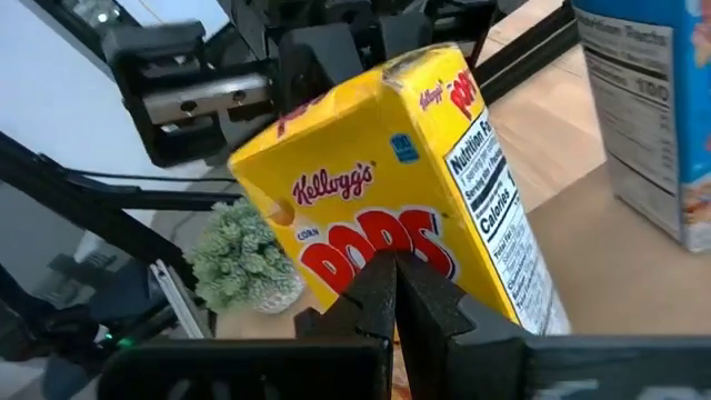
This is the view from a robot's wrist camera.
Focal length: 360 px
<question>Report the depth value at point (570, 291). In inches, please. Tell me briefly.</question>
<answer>The camera is separated from point (570, 291) by 6.2in.</answer>
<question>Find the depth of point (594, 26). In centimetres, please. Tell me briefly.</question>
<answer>The estimated depth of point (594, 26) from the camera is 10.8cm.</answer>
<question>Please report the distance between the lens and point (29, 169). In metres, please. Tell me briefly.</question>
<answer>The z-distance from the camera to point (29, 169) is 0.411m.</answer>
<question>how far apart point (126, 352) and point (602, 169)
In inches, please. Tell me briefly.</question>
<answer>The straight-line distance between point (126, 352) and point (602, 169) is 8.5in.</answer>
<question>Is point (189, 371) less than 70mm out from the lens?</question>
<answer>Yes</answer>
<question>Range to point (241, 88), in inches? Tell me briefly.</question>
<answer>The distance between the lens and point (241, 88) is 6.1in.</answer>
